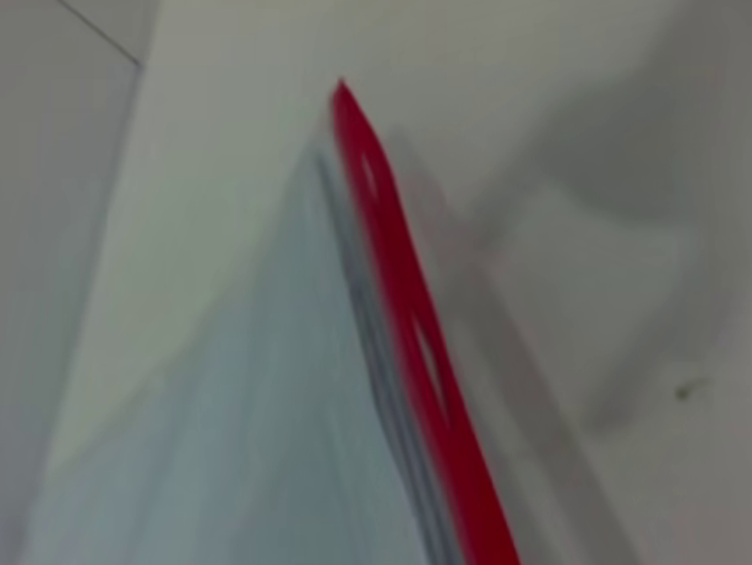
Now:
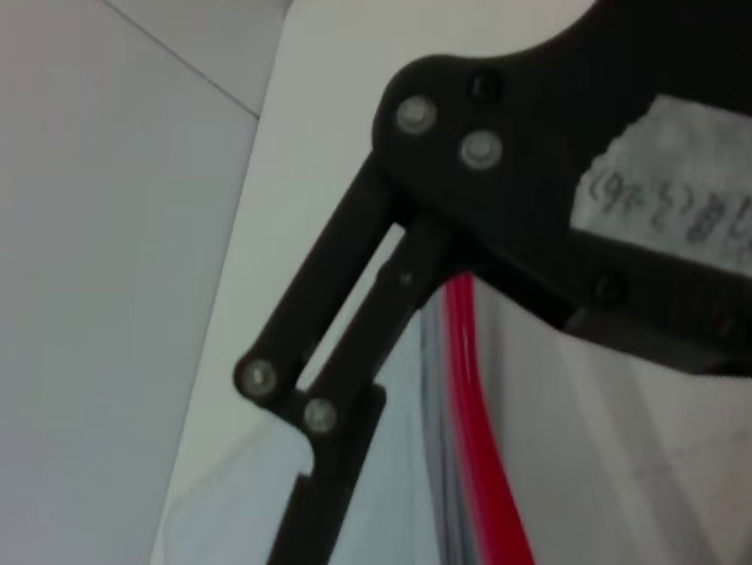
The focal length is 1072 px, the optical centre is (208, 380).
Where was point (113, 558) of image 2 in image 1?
out of view
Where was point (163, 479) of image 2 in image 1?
[45, 450]
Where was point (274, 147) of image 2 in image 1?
[170, 106]
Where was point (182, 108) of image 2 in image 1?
[75, 60]
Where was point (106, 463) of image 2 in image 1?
out of view
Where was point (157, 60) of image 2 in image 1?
[49, 8]
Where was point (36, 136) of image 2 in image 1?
out of view
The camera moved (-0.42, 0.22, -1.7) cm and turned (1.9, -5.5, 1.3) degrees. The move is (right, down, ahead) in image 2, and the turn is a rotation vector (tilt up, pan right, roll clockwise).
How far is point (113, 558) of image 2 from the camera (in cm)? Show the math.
Same point in image 1: out of view, so can't triangulate
Depth ≈ 46.1 cm
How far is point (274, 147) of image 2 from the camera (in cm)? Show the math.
Same point in image 1: (170, 106)
Lens distortion: small
Without the rotation = (170, 106) rotated by (-1.9, 5.5, -1.3) degrees = (267, 143)
Shift in x = 267 - 274 = -7 px, too small to triangulate
Depth ≈ 58.5 cm
